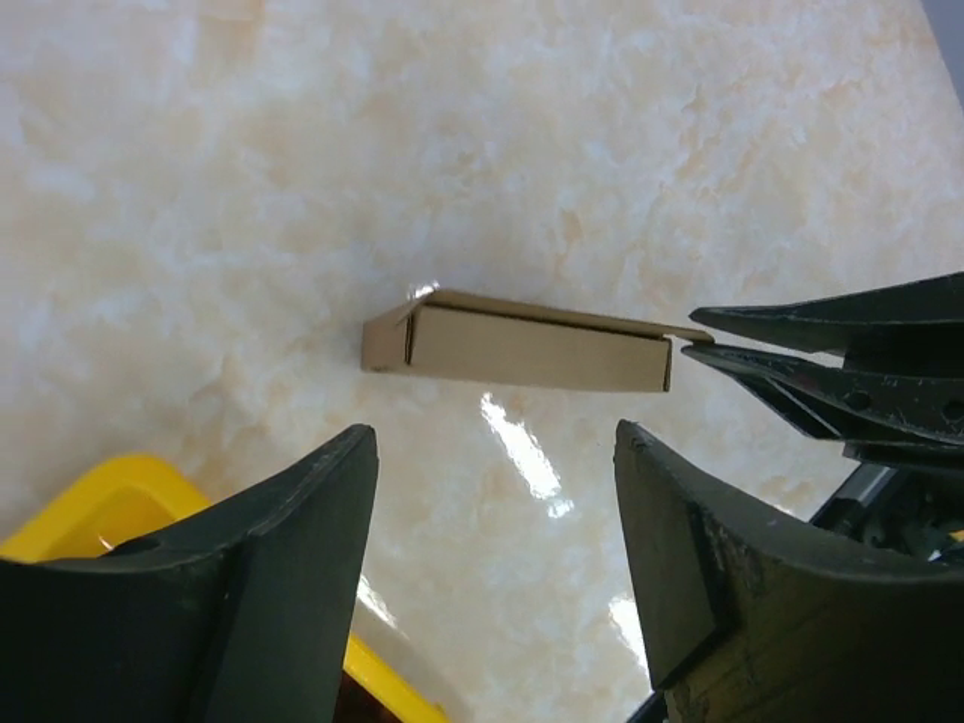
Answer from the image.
Q: Does the box measure less than 2 centimeters from side to side?
[A] No
[B] Yes
A: [A] No
Q: I'd like to know the distance between the box near (x=446, y=335) and the yellow plastic tray near (x=131, y=496).
[A] 19.1 centimeters
[B] 13.0 centimeters
A: [B] 13.0 centimeters
Q: Where along the depth axis is the yellow plastic tray, counting from the camera?
[A] 21.3 centimeters
[B] 41.3 centimeters
[C] 80.1 centimeters
A: [A] 21.3 centimeters
Q: The box length?
[A] 14.8 centimeters
[B] 7.7 centimeters
[C] 28.5 centimeters
[D] 4.0 centimeters
A: [A] 14.8 centimeters
Q: Tell me how far into the scene the box sits, measured from the camera.
[A] 43.6 centimeters
[B] 23.5 centimeters
A: [B] 23.5 centimeters
